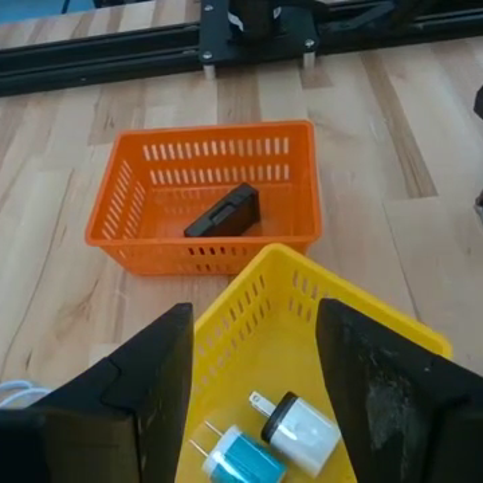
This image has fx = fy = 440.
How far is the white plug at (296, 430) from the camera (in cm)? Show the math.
True size ≈ 5.3 cm
Opposite edges: (249, 396), (331, 455)
Size in pixels = sqrt((331 - 249)^2 + (455 - 396)^2) = 101 px
Depth = focal length * true size / size in pixels = 440 * 5.3 / 101 = 23.1 cm
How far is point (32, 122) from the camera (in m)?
0.475
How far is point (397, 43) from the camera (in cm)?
46.1
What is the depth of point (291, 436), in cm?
22.1
